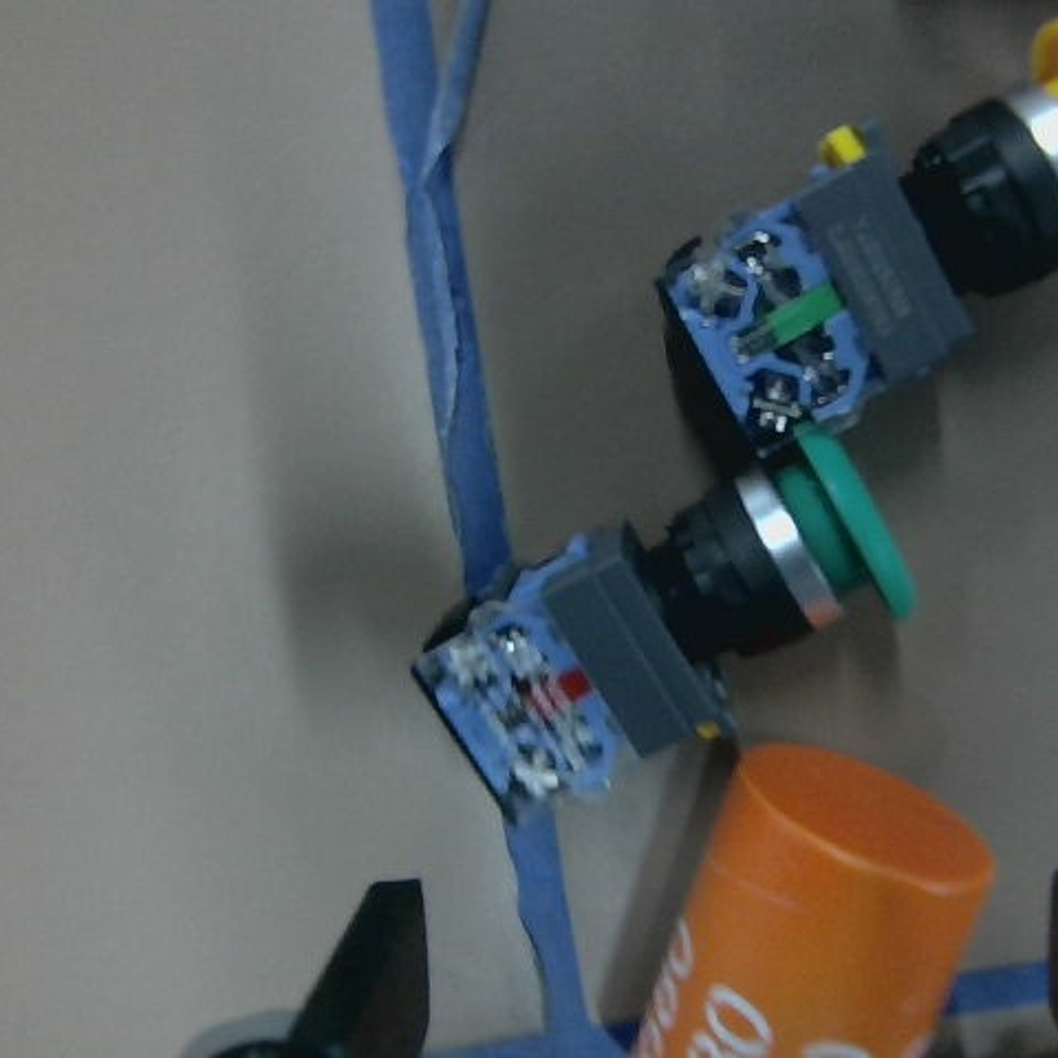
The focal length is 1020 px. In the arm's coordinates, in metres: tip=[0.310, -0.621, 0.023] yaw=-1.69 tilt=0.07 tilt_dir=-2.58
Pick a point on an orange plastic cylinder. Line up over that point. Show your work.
Orange plastic cylinder: pixel (818, 902)
Where the gripper would land: (723, 876)
Offset right in the image ≈ 0.013 m
Offset up in the image ≈ 0.001 m
Image right, in the arm's axes = (cos(yaw), sin(yaw)) = (cos(-1.69), sin(-1.69)) = (-0.119, -0.993)
Image up, in the arm's axes = (-sin(yaw), cos(yaw)) = (0.993, -0.119)
Move = offset right * image right + offset up * image up = 0.013 * (-0.119, -0.993) + 0.001 * (0.993, -0.119) = (-0.001, -0.013) m
New position = tip + move = (0.310, -0.621) + (-0.001, -0.013) = (0.309, -0.634) m
Length of the move = sqrt((-0.001)^2 + (-0.013)^2) = 0.013 m
Already lined up (within 0.02 m)? 0.013 < 0.02, so yes
